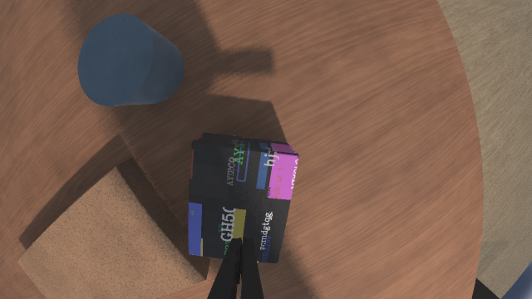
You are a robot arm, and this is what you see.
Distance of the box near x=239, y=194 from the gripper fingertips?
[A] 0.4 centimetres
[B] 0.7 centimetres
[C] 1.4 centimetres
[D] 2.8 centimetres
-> D
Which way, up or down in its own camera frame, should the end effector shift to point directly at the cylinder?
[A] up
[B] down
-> A
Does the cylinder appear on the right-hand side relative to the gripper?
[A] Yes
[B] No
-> B
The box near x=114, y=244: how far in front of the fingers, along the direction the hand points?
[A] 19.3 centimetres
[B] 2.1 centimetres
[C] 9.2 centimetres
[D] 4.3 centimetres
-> B
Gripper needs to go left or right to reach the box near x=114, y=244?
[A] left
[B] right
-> A
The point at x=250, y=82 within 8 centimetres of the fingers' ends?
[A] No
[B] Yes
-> A
